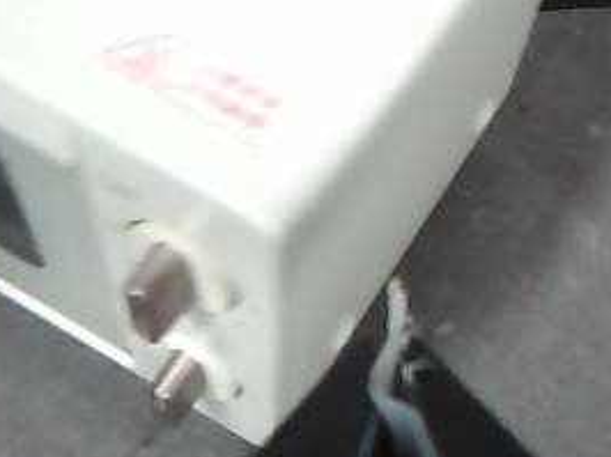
Prompt: Is point 76,244 farther from the camera than point 449,455, or is it the other way around?
Response: point 76,244

Prompt: Which is closer to where the photo was taken from, point 605,290 or point 308,44?
Response: point 308,44

Prompt: whats closer to the camera point 435,148 or point 136,269
Response: point 136,269

Prompt: Can you tell how far point 602,400 is from the camera (mm)? No need to be exact.
Response: 442

